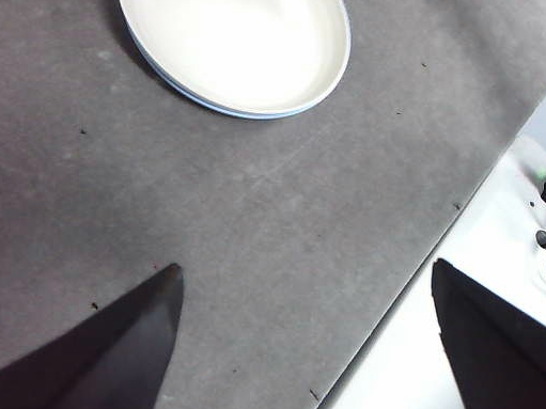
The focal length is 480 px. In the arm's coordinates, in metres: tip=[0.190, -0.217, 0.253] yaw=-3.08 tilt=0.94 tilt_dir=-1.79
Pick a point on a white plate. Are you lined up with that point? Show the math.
White plate: at (229, 19)
Going straight down, the gripper lands at: (183, 378)
Offset right in the image ≈ 0.001 m
Offset up in the image ≈ 0.294 m
Image right, in the arm's axes = (cos(yaw), sin(yaw)) = (cos(-3.08), sin(-3.08)) = (-0.998, -0.062)
Image up, in the arm's axes = (-sin(yaw), cos(yaw)) = (0.062, -0.998)
Move = offset right * image right + offset up * image up = 0.001 * (-0.998, -0.062) + 0.294 * (0.062, -0.998) = (0.017, -0.293) m
New position = tip + move = (0.190, -0.217) + (0.017, -0.293) = (0.207, -0.510) m
Length of the move = sqrt(0.017^2 + (-0.293)^2) = 0.293 m
Lined up (within 0.02 m)? 0.293 >= 0.02, so no
